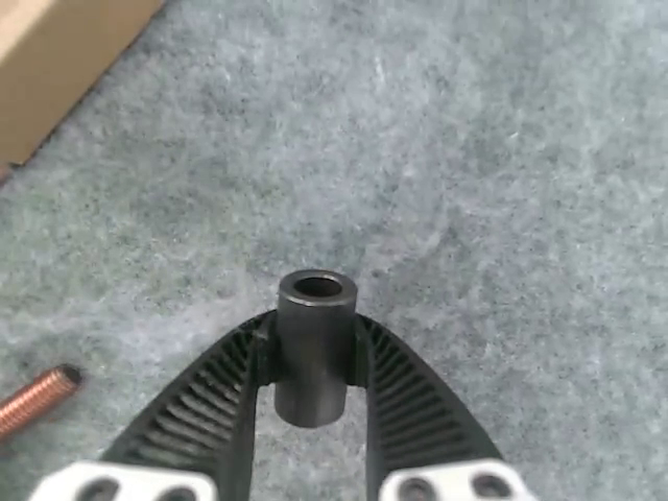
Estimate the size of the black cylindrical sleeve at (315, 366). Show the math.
True size ~ 4.0 cm
Edges: (314, 427), (317, 270)
Size in pixels = sqrt((317 - 314)**2 + (427 - 270)**2) = 157 px
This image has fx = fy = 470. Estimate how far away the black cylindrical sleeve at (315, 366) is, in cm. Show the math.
Depth = focal length * true size / size in pixels = 470 * 4.0 / 157 = 12.0 cm
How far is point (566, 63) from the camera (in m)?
0.156
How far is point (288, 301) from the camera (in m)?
0.112
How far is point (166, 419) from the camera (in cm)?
8.7
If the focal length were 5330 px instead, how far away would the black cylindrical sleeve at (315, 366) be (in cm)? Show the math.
Depth = focal length * true size / size in pixels = 5330 * 4.0 / 157 = 135.8 cm
